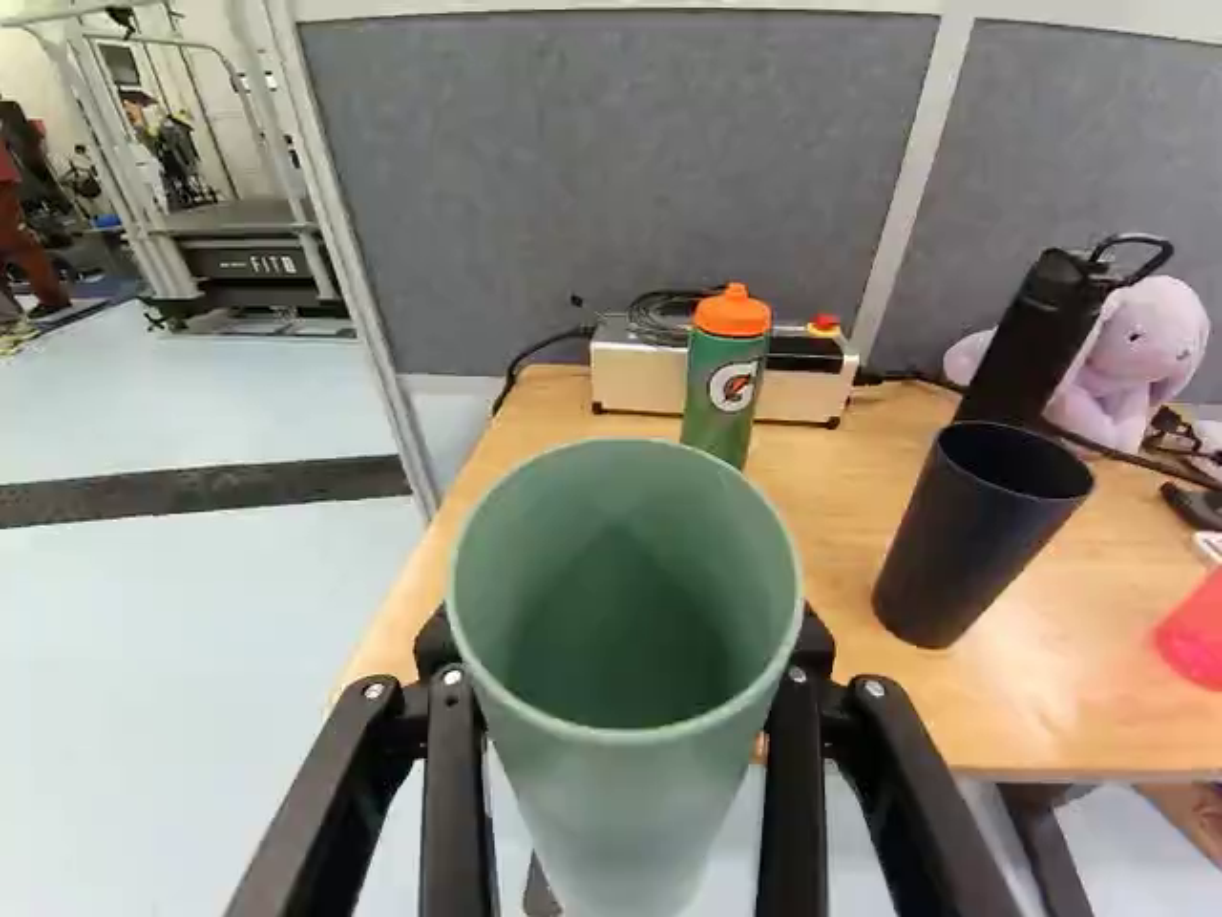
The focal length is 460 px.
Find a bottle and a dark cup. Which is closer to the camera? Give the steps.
Bottle: at (732, 323), depth ≈ 40.2 cm
Dark cup: at (965, 495), depth ≈ 28.4 cm
Depths: 28.4 < 40.2
Closer to the camera: dark cup
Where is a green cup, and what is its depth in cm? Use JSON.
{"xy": [625, 581], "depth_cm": 15.2}
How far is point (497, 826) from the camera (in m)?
0.781
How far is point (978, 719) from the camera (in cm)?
32.3
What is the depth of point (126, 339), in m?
2.679
